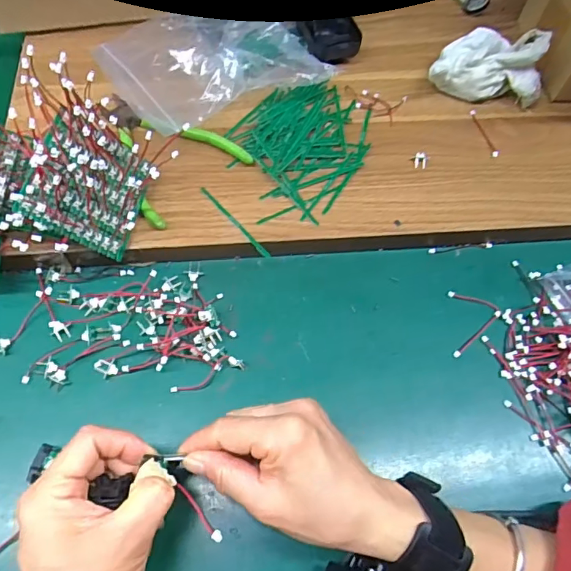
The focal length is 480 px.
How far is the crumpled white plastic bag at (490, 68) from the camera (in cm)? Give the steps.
Edge pixels: (428, 75), (540, 75)
True span ≈ 10.5 cm
Span in the image = 540 - 428 = 112 px
Depth = focal length · true span / span in the image = 480 · 10.5 / 112 = 45.0 cm
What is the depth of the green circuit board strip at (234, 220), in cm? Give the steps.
Edge pixels: (201, 189), (268, 257)
True span ≈ 7.9 cm
Span in the image = √((268 - 201)² + (257 - 189)²) = 95 px
Depth = focal length · true span / span in the image = 480 · 7.9 / 95 = 39.9 cm
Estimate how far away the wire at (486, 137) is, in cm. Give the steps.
Edge pixels: (472, 109), (496, 157)
True span ≈ 5.1 cm
Span in the image = √((496 - 472)² + (157 - 109)²) = 54 px
Depth = focal length · true span / span in the image = 480 · 5.1 / 54 = 45.3 cm
